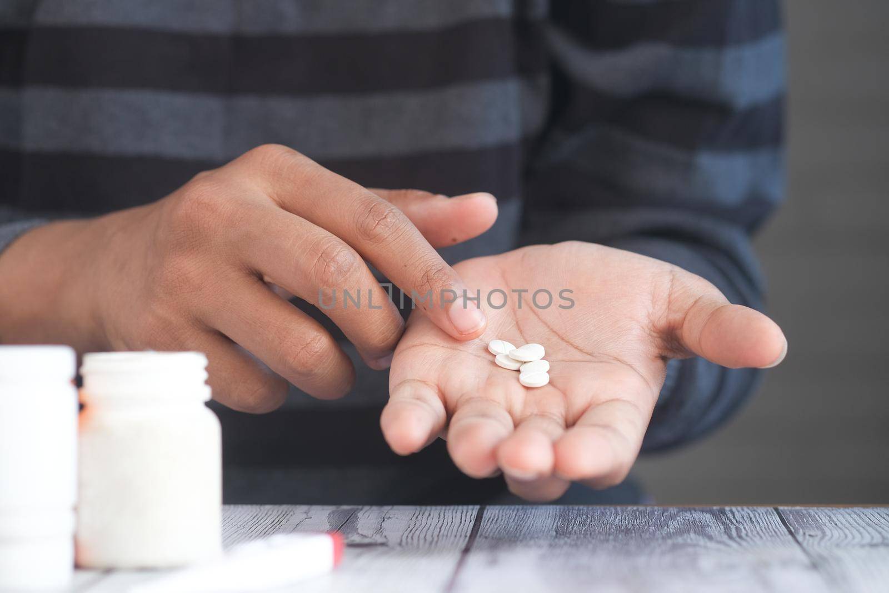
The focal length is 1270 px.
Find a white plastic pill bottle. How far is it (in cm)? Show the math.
Location: (148, 462)
Edge pixels: (146, 352), (149, 567)
Size in pixels = sqrt((149 - 146)**2 + (567 - 352)**2) = 215 px
Real size ~ 8.0 cm
Depth = focal length * real size / size in pixels = 1270 * 8.0 / 215 = 47.3 cm
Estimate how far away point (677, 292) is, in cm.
58.0
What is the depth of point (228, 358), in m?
0.609
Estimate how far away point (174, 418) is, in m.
0.473
